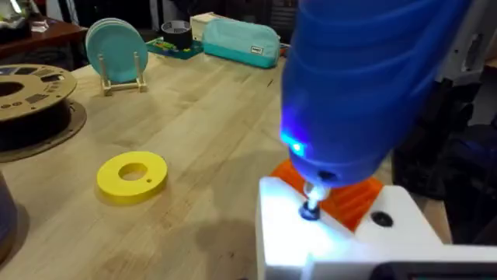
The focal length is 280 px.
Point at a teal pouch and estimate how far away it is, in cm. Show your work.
Position in the image: (232, 39)
Opposite edges: (203, 31), (279, 50)
Span in the image = √((279 - 203)² + (50 - 31)²) = 78 px
True span ≈ 22.4 cm
Depth = focal length × true span / span in the image = 280 × 22.4 / 78 = 80.4 cm
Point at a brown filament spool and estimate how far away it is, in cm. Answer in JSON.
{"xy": [32, 101], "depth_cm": 40.8}
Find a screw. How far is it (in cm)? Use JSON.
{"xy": [311, 210], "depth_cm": 12.6}
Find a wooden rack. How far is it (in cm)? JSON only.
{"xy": [106, 87], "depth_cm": 57.4}
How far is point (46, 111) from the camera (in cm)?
42.8
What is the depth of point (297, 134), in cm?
9.5
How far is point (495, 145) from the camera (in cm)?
105.5
